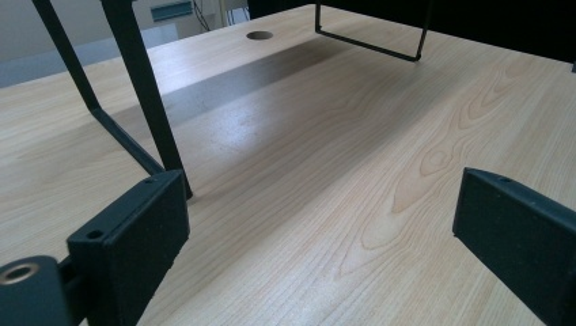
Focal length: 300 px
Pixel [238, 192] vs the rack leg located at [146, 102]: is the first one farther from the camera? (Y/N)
Y
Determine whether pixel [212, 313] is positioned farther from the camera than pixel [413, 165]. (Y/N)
N
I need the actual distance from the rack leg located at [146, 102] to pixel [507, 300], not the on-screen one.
279 mm
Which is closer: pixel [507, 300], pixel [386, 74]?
pixel [507, 300]
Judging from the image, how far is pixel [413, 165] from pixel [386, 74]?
223 mm
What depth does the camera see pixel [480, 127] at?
364 mm
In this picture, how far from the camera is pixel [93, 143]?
328 mm
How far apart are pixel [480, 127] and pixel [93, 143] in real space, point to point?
459 mm
